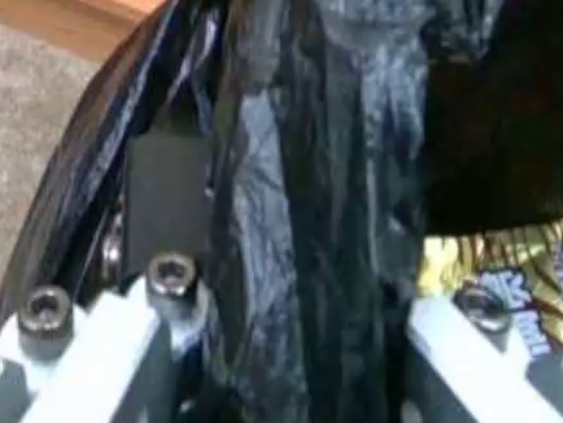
- camera to point (x=140, y=383) distance pls
- The depth is 3.3 inches.
- For this image, determine the depth of point (x=382, y=275).
- 3.5 inches.
- I need the actual distance from point (x=262, y=57) to point (x=382, y=275), not the on-screen one.
- I get 1.1 inches.
